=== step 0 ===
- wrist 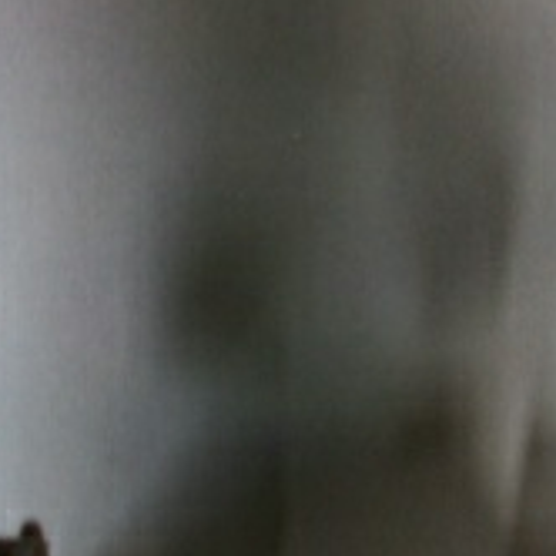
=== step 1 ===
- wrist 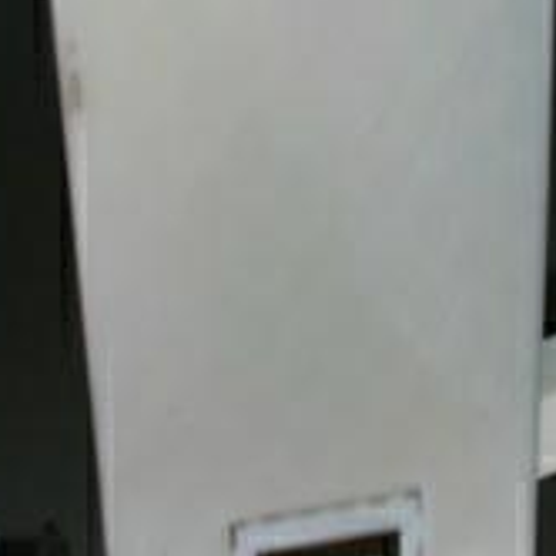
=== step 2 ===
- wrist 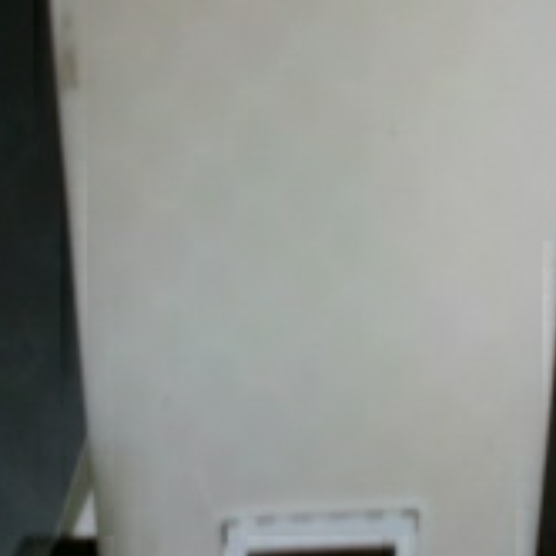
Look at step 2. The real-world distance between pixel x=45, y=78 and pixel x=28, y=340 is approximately 0.067 m.
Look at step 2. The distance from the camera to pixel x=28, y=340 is 0.239 m.
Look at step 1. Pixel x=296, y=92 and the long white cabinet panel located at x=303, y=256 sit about 0.012 m from each other.
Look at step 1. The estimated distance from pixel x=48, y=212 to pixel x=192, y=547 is 0.193 m.
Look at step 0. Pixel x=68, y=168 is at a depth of 0.095 m.
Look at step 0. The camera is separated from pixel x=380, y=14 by 0.090 m.
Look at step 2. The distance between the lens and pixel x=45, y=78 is 0.218 m.
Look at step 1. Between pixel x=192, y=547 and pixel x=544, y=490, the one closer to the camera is pixel x=192, y=547.
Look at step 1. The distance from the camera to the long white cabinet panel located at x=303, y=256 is 0.061 m.
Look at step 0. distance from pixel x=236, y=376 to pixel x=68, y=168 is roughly 0.038 m
